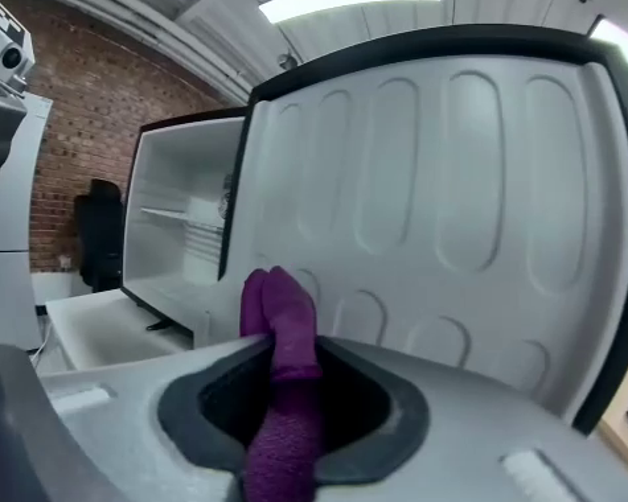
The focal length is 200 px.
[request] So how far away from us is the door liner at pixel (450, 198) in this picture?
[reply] 11.8 centimetres
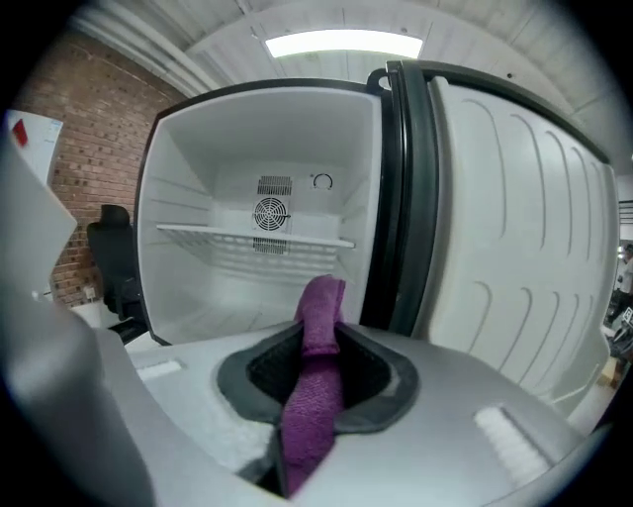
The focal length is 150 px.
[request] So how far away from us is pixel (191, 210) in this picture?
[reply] 27.9 centimetres
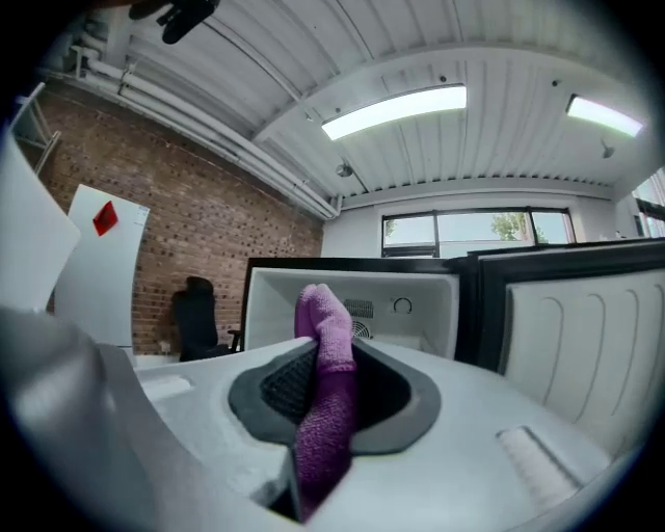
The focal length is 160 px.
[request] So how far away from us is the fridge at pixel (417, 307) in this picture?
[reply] 34.4 centimetres
